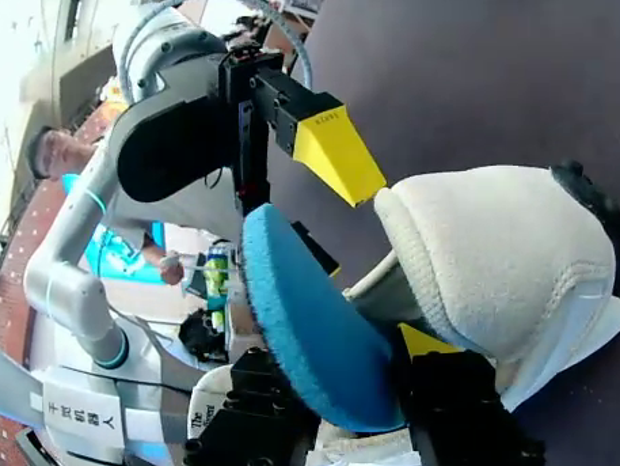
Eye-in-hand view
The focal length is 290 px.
Relative to the camera, point (170, 319) sits at a depth of 240.0 cm.
The Euclidean distance from point (407, 131) to point (170, 319) measures 275.2 cm.
When point (407, 131) and point (508, 97) are compared by distance to the camera, the closer is point (508, 97).
Straight-line distance, point (247, 84) to point (229, 245): 222.2 cm.
Comparing point (247, 84) with point (229, 245), the object at greater depth is point (229, 245).
The depth of point (541, 118) is 11.4 cm.
